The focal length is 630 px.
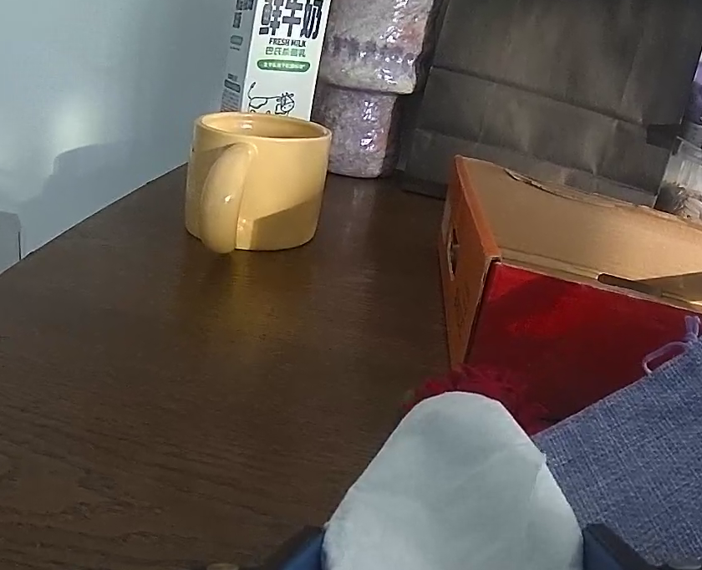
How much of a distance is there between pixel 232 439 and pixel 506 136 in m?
0.46

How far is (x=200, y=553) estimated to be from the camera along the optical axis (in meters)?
0.18

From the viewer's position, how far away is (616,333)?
247mm

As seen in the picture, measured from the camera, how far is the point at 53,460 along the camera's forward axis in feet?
0.68

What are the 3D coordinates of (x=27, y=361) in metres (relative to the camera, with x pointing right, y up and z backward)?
(-0.151, -0.029, -0.261)

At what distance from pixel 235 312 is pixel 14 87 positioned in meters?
0.69

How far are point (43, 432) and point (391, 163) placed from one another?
0.50 metres

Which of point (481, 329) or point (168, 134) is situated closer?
point (481, 329)

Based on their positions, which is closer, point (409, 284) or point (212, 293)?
point (212, 293)

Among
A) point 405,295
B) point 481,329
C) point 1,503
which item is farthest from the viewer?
point 405,295

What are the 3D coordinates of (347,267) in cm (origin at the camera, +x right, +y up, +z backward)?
(-0.3, 1.2, -41.1)

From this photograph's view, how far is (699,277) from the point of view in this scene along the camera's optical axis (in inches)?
18.18

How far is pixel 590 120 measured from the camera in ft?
1.88

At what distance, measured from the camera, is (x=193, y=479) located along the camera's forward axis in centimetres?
21.1

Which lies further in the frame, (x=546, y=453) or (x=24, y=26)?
(x=24, y=26)

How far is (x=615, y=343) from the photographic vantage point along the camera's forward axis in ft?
0.82

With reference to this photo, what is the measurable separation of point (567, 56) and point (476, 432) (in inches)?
20.55

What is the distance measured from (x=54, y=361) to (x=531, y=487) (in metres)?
0.22

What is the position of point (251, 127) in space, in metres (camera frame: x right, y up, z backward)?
(-0.076, 0.119, -0.456)

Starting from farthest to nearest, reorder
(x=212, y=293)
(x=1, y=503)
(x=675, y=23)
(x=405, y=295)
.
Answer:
(x=675, y=23) > (x=405, y=295) > (x=212, y=293) > (x=1, y=503)

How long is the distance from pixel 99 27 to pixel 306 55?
35.8 cm

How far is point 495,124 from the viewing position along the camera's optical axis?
594mm

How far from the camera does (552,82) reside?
0.57m
